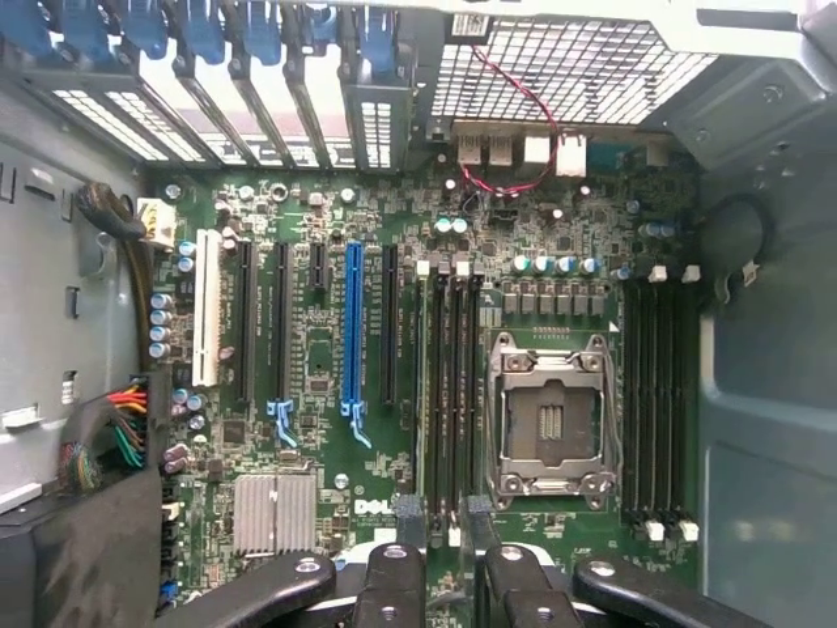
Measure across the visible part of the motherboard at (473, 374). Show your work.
True size ≈ 30.7 cm
Edges: (174, 392), (695, 361)
Apparent size = √((695 - 174)² + (392 - 361)²) = 522 px
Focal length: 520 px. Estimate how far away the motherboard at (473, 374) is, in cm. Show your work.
Distance from the camera = focal length · true size / apparent size = 520 · 30.7 / 522 = 30.6 cm
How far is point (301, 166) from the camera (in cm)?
29.6
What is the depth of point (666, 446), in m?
0.306
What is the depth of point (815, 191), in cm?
23.0
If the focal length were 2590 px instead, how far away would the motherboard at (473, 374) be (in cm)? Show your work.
Distance from the camera = focal length · true size / apparent size = 2590 · 30.7 / 522 = 152.3 cm
